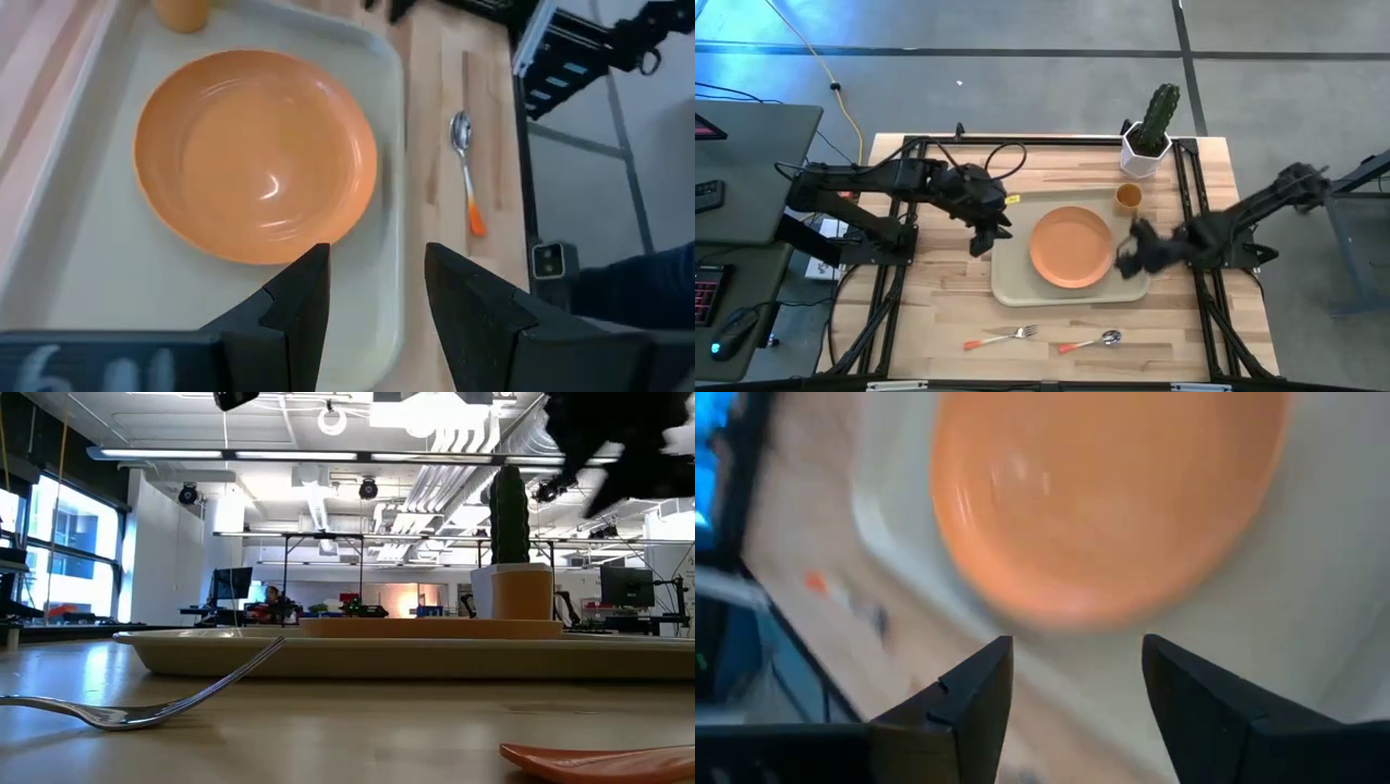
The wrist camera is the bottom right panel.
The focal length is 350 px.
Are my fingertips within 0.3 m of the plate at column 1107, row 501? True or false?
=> true
